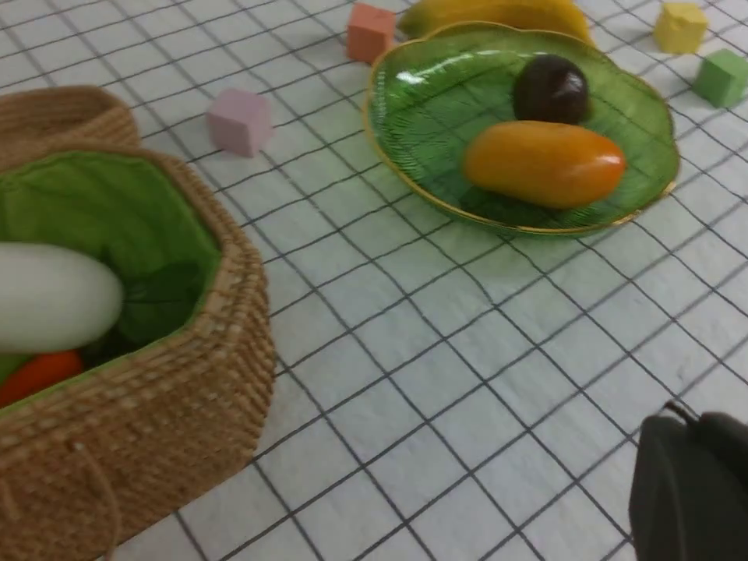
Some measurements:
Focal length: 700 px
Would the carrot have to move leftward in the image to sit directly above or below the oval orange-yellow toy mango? no
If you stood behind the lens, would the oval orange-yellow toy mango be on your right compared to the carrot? yes
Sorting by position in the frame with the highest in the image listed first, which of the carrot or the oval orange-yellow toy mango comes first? the oval orange-yellow toy mango
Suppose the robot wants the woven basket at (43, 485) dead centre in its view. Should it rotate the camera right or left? left
